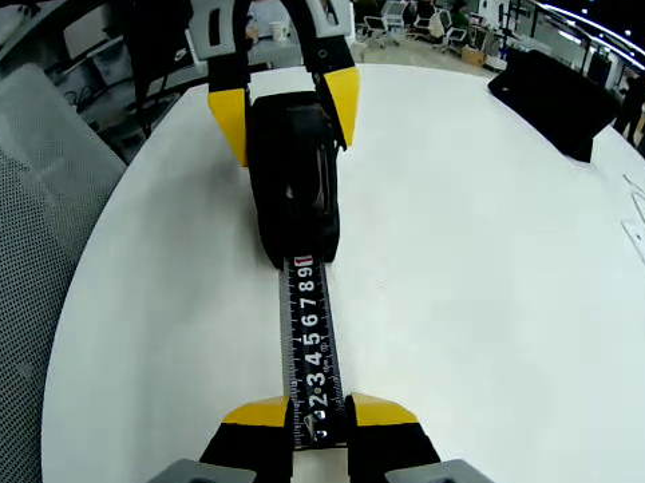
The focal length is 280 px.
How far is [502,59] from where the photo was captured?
322.9 cm

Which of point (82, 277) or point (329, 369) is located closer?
point (329, 369)

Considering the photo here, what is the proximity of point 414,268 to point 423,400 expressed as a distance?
7.9cm

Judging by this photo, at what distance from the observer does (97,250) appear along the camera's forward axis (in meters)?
0.188

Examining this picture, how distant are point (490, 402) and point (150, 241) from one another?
0.249 metres

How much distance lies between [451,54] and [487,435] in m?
5.394

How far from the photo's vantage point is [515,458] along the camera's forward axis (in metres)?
0.088

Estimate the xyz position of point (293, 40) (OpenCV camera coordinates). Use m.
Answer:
(-0.099, -0.762, 0.874)

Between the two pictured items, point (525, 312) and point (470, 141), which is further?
point (470, 141)

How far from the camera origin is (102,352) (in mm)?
131

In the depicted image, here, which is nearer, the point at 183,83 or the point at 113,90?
the point at 183,83

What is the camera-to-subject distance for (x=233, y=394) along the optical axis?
0.121 metres

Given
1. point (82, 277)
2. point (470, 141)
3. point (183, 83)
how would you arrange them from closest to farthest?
point (82, 277)
point (470, 141)
point (183, 83)

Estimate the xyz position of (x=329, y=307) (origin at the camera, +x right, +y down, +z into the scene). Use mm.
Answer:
(4, 33, 141)

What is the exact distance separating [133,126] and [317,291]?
5.150 feet

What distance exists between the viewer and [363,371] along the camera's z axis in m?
0.128

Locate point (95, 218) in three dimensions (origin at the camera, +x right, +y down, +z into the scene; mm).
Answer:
(-243, -30, 234)

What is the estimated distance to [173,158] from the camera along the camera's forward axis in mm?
269

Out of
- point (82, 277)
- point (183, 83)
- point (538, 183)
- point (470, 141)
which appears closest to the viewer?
point (82, 277)

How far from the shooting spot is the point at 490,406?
0.110m

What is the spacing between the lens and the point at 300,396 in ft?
0.363

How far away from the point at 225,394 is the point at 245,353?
2.4 centimetres

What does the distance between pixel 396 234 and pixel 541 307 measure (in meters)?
0.114
